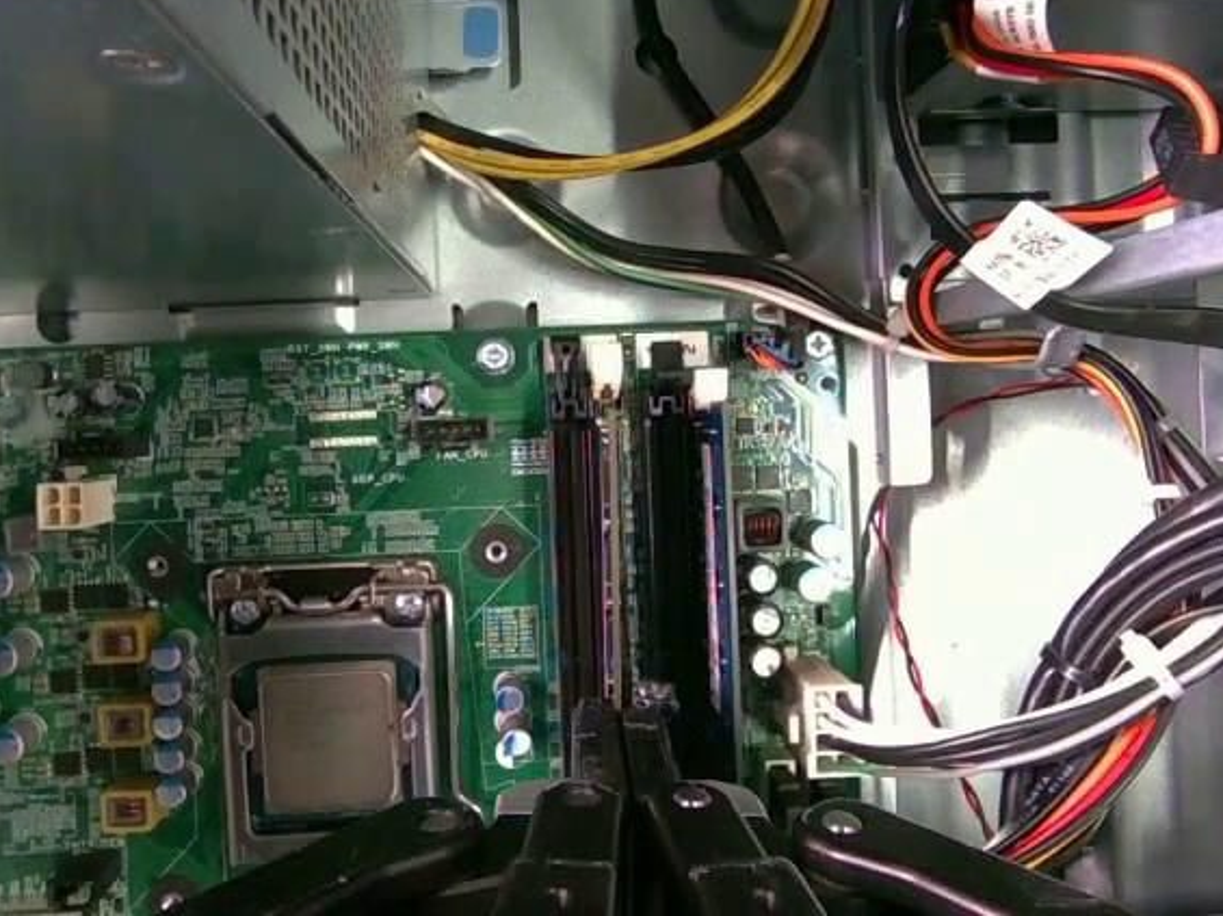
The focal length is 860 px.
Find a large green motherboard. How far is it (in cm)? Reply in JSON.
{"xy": [224, 596], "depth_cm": 18.7}
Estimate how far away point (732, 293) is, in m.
0.192
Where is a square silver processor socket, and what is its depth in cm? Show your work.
Position in the image: (330, 715)
Opposite edges: (327, 663), (333, 810)
Span in pixels = √((333 − 327)² + (810 − 663)²) = 147 px
Real span ≈ 3.2 cm
Depth = focal length × real span ÷ span in pixels = 860 × 3.2 ÷ 147 = 18.7 cm
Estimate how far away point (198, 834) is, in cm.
18.9
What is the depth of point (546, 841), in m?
0.091
